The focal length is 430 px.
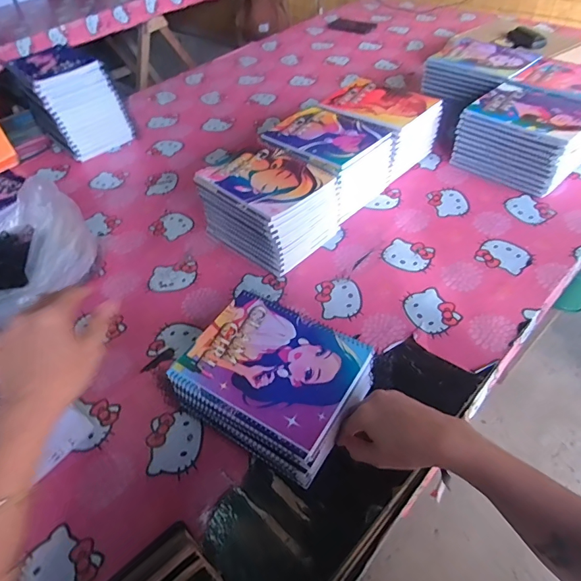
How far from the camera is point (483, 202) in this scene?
33.06 inches

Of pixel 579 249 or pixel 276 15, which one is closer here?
pixel 579 249

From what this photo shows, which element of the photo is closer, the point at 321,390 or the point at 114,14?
the point at 321,390

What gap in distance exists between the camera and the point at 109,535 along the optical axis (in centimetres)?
48.7

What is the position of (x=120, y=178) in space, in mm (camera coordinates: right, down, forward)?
(-393, -258, 1005)

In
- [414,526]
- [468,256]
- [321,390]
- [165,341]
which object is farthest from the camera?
[414,526]

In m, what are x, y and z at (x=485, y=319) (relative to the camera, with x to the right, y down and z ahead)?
(0.290, 0.043, 0.646)

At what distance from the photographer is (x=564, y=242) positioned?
761mm

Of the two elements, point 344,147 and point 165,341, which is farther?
point 344,147

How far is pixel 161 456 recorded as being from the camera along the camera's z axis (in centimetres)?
54.4

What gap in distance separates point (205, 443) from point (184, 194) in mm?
561

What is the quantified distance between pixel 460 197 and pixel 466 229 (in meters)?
0.091

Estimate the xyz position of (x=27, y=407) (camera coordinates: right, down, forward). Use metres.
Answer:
(-0.201, 0.090, 0.333)

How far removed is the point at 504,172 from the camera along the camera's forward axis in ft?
2.796

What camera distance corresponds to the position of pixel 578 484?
1.321 m

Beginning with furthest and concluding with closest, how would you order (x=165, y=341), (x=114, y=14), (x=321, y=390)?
(x=114, y=14) → (x=165, y=341) → (x=321, y=390)

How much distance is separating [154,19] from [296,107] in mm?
1640

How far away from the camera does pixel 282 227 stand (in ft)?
2.210

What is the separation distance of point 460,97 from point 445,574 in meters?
1.252

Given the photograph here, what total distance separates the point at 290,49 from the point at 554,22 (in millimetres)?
948

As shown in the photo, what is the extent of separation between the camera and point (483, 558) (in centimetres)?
121.7

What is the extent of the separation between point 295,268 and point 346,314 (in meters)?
0.135

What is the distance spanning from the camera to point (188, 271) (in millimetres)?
766
